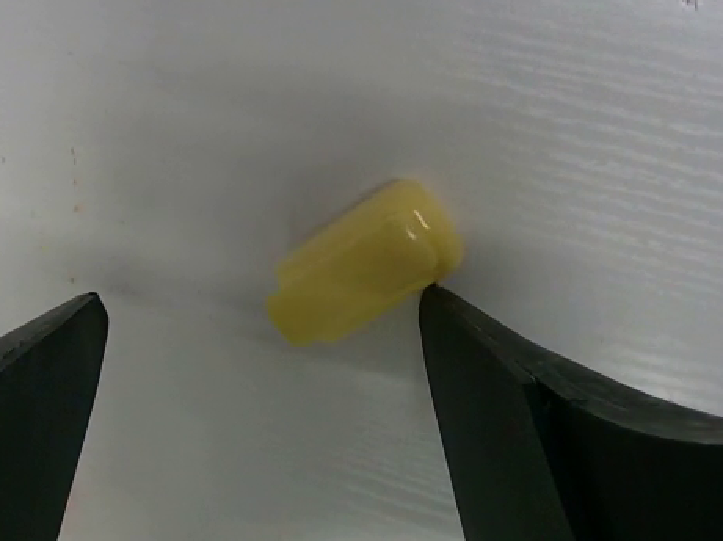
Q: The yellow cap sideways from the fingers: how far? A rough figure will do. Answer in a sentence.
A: The horizontal offset in the image from the tool tip to the yellow cap is 3 centimetres to the right.
